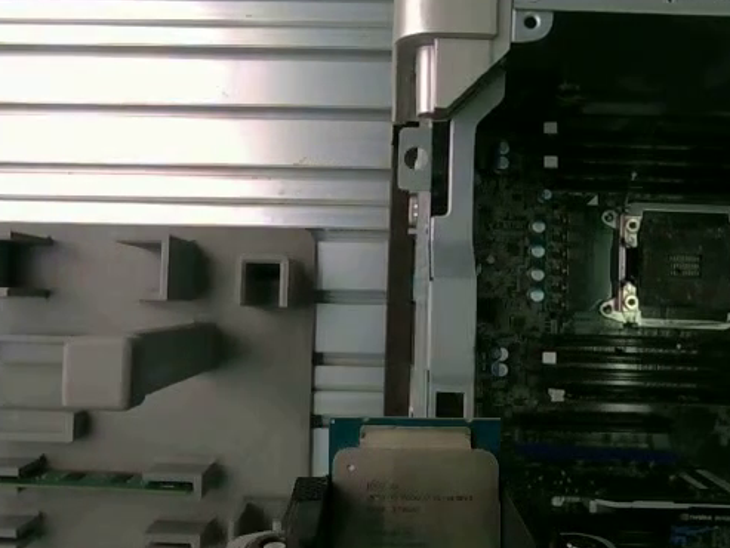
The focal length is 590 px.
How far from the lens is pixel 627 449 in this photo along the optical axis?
1.141ft

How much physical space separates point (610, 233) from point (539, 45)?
0.558 feet

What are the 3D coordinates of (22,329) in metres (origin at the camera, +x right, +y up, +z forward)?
(-0.220, -0.036, 0.380)

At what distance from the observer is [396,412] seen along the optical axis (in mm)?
360

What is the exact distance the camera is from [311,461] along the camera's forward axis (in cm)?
37.4

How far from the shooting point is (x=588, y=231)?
353 mm

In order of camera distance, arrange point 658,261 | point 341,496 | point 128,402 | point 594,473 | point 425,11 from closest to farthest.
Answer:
point 341,496 → point 425,11 → point 128,402 → point 594,473 → point 658,261

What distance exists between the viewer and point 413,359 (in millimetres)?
320

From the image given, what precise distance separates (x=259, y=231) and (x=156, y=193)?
75 mm

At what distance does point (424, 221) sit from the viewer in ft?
0.844

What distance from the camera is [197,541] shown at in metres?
0.348

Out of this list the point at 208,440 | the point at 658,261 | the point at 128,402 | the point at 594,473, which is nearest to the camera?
the point at 128,402

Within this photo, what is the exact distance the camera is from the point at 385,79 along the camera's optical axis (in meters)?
0.385

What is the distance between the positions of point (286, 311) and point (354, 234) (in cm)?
6.6

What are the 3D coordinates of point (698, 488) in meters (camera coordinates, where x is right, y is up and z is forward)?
(0.169, -0.109, 0.293)

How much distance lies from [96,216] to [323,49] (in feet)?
0.608

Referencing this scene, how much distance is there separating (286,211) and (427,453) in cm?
25.9

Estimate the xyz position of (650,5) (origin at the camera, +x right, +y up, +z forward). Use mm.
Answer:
(104, 98, 209)

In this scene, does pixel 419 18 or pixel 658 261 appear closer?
pixel 419 18

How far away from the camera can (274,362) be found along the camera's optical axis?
374 millimetres

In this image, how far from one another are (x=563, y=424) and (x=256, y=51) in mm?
308

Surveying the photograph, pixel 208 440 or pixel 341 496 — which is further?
pixel 208 440
